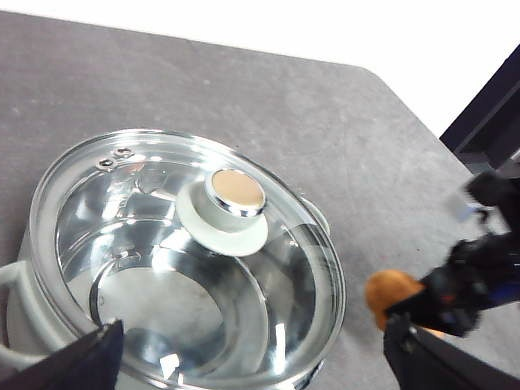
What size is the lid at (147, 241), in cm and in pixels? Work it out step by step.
True span ≈ 23.4 cm
Edge pixels: (43, 179), (326, 348)
Apparent span = √((326 - 43)² + (348 - 179)²) = 330 px
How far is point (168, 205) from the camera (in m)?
0.40
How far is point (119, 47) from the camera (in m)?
0.71
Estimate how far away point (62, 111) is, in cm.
56.7
